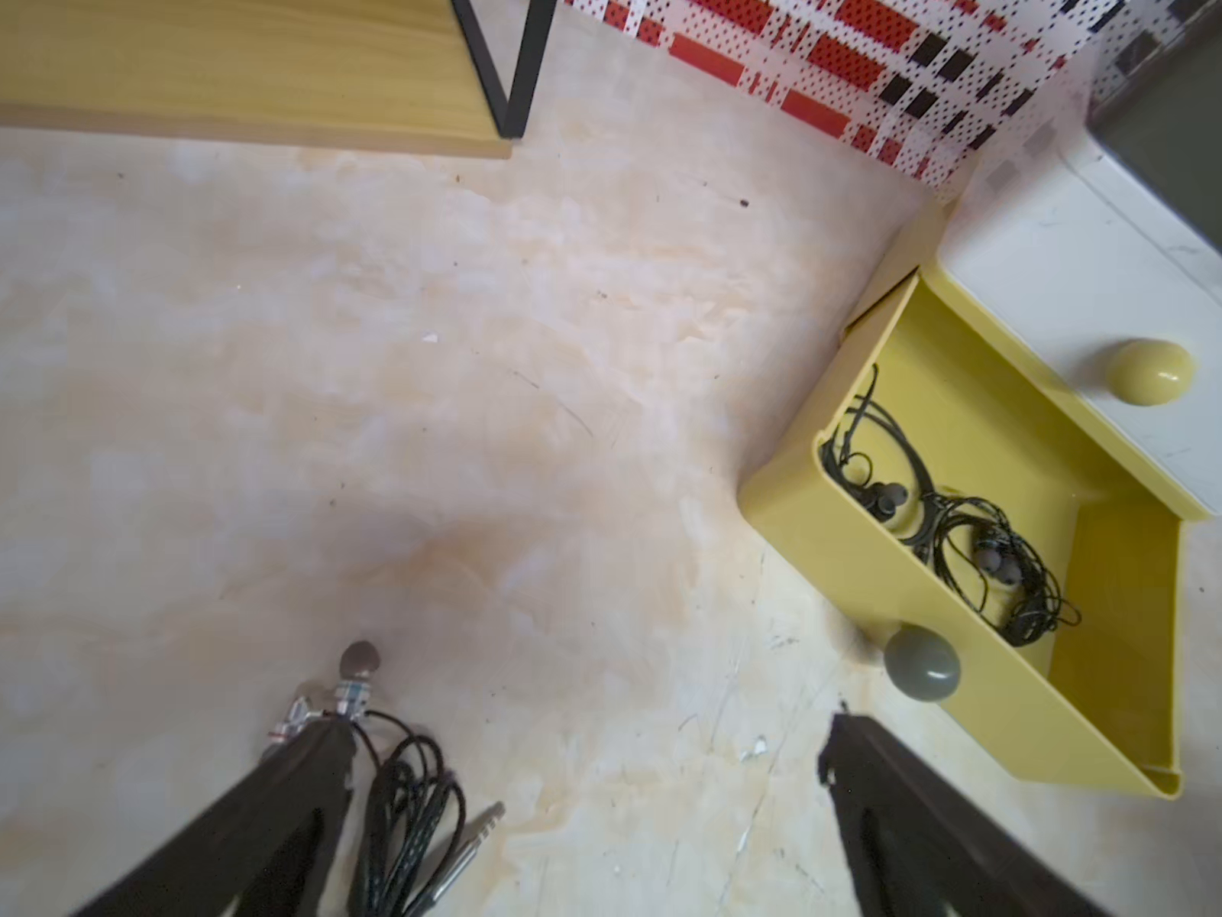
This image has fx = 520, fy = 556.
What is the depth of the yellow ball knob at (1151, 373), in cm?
22.1
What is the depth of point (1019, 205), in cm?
23.9
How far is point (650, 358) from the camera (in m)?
0.281
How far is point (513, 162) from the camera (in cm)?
30.5
